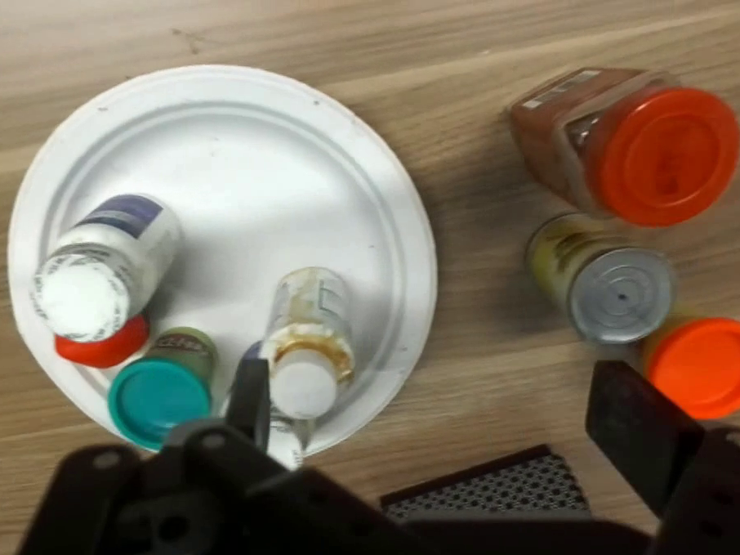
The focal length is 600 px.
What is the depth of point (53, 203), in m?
0.293
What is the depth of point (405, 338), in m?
0.315
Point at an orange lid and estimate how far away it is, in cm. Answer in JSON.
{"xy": [662, 145], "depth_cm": 19.0}
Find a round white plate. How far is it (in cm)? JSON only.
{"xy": [285, 185], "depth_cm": 30.3}
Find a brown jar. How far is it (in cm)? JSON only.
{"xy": [626, 137], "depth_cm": 19.1}
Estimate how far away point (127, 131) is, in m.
0.282
